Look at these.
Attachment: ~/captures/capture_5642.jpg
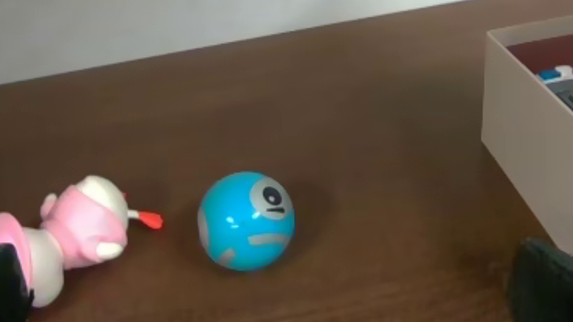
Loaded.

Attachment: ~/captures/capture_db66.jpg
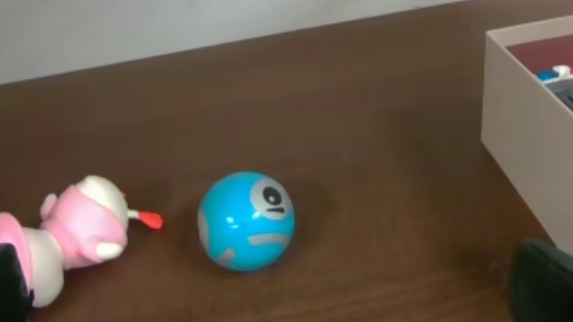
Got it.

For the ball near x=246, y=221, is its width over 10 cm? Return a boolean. False
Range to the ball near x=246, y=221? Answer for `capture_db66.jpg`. 28.6 cm
